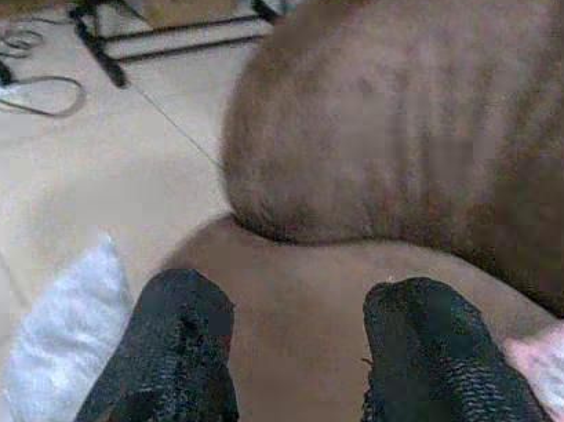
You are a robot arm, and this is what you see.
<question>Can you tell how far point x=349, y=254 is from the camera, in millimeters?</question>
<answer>700 millimeters</answer>
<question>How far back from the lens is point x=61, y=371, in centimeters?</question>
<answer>54.1 centimeters</answer>
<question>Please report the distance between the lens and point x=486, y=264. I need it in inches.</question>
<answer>28.4 inches</answer>
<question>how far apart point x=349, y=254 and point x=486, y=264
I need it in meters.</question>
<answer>0.175 meters</answer>
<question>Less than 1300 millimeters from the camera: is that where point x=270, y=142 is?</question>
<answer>yes</answer>
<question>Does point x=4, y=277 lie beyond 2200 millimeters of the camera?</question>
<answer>no</answer>
